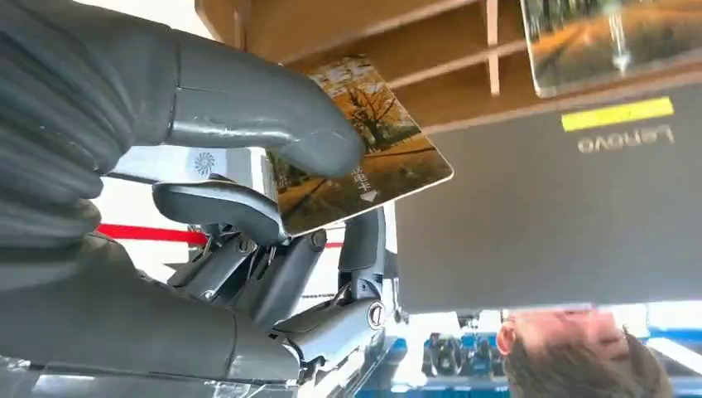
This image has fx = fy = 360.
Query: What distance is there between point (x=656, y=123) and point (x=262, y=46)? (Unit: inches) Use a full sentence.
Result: The segment joining point (x=656, y=123) and point (x=262, y=46) has a length of 11.5 inches.
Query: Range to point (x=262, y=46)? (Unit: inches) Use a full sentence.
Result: In camera coordinates, point (x=262, y=46) has a depth of 5.6 inches.
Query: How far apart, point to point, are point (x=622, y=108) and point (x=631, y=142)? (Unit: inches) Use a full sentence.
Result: The direct distance between point (x=622, y=108) and point (x=631, y=142) works out to 1.2 inches.
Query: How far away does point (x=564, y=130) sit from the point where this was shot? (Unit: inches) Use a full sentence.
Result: From where the picture was taken, point (x=564, y=130) is about 11.3 inches away.
